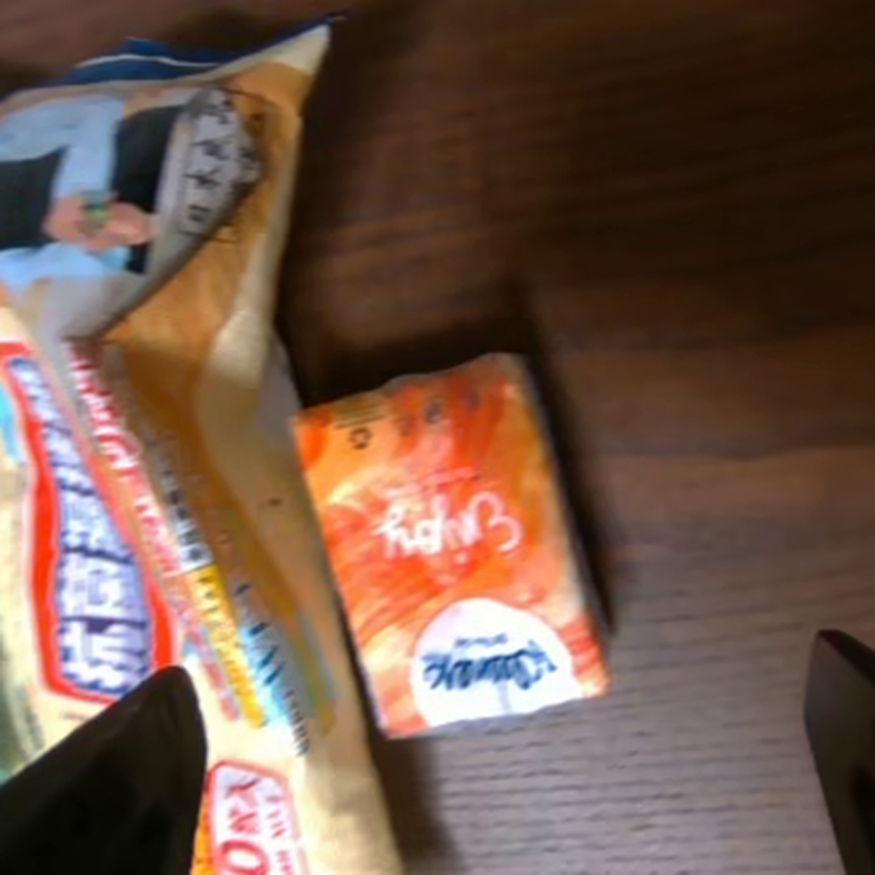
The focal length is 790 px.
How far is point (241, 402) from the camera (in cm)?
17.2
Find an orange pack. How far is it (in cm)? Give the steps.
Location: (431, 477)
Opposite edges: (404, 378), (498, 715)
Size in pixels = √((498 - 404)² + (715 - 378)²) = 350 px
Real size ≈ 7.4 cm
Distance from the camera = focal length · real size / size in pixels = 790 · 7.4 / 350 = 16.7 cm
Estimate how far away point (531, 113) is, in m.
0.18
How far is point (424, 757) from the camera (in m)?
0.20
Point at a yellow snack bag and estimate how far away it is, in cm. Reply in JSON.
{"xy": [76, 198], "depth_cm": 13.9}
